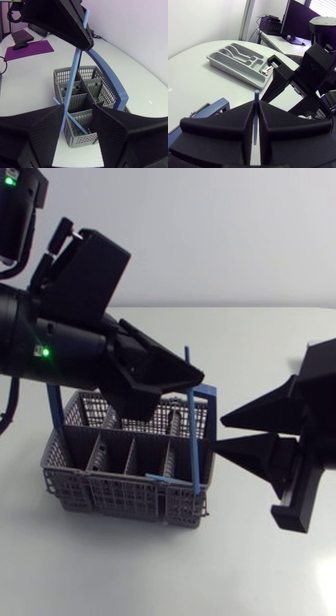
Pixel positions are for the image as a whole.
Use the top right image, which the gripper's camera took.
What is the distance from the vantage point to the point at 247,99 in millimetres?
467

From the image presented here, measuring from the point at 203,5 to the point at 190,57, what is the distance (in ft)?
1.36

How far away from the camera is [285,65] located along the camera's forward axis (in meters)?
0.18

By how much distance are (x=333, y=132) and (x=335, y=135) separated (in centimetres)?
6.8

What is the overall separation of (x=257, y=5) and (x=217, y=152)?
67.94 inches

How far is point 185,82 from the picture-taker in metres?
0.45

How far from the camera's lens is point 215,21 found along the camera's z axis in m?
0.80

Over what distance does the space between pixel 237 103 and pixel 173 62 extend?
49.0 centimetres

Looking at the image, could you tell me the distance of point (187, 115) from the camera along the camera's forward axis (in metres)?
0.34

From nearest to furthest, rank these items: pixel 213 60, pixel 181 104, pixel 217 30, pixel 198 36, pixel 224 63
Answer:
pixel 181 104 → pixel 213 60 → pixel 224 63 → pixel 198 36 → pixel 217 30

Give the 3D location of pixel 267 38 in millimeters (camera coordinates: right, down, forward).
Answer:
(180, -537, 1175)

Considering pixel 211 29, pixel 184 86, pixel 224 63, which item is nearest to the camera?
pixel 184 86

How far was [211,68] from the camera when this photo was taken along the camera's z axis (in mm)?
565

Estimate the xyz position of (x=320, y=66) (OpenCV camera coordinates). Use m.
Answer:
(0.089, -0.021, 0.116)

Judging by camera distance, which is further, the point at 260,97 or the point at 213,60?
the point at 213,60

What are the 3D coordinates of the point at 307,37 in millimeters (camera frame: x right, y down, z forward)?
(781, -646, 1243)

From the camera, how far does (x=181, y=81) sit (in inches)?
17.77

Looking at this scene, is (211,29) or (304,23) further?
(304,23)

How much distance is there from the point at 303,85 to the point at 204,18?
0.86m

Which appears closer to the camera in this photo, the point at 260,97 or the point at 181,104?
the point at 181,104

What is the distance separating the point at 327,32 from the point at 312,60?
0.195 feet

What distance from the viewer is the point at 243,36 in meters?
0.93

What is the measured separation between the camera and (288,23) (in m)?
1.02
